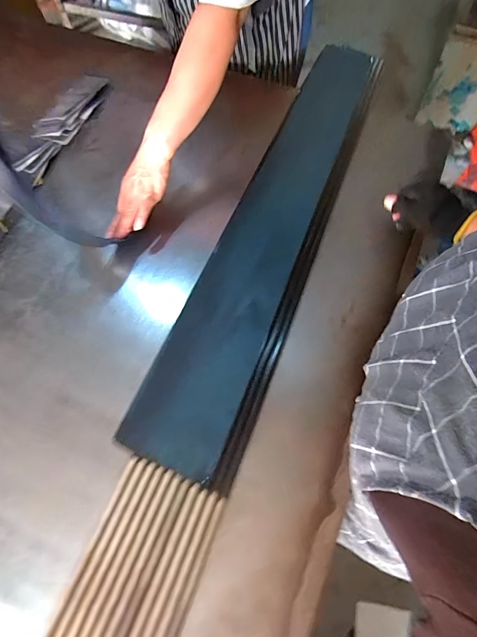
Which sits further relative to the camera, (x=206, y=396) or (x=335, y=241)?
(x=335, y=241)

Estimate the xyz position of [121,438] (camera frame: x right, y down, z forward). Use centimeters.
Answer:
(-16.9, 17.2, 49.3)

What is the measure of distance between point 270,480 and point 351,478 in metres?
0.110

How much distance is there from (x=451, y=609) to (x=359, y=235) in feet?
1.768

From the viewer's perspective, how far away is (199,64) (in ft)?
1.633

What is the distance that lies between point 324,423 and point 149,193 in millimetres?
451

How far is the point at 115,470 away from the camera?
1.554ft

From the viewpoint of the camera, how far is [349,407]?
1.645ft

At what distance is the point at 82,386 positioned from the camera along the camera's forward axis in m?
0.526

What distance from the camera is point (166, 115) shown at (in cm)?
53.5

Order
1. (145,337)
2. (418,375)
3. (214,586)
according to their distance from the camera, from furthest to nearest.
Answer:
(145,337), (214,586), (418,375)

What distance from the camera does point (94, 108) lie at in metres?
0.716

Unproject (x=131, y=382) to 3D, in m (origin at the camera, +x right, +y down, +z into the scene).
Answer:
(-0.165, 0.099, 0.527)

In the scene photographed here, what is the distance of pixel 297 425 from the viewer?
49.9 centimetres

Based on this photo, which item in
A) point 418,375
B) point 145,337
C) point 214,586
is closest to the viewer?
point 418,375

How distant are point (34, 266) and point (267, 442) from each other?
19.44 inches

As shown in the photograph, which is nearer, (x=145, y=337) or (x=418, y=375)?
(x=418, y=375)

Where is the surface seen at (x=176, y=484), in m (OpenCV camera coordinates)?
(-0.084, 0.226, 0.466)

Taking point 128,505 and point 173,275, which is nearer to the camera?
point 128,505

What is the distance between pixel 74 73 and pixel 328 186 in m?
0.661

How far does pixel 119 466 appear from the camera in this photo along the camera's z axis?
0.476m

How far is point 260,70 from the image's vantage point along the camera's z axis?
2.577 feet

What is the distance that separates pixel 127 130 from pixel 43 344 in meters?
0.474
